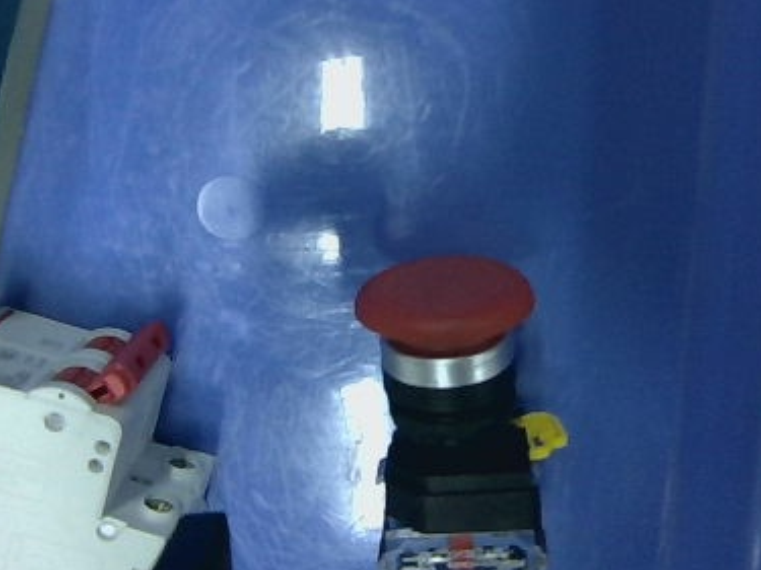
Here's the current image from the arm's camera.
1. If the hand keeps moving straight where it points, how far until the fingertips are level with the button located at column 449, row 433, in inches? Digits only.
1.6
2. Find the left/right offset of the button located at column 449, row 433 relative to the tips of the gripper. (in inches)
left: 0.4
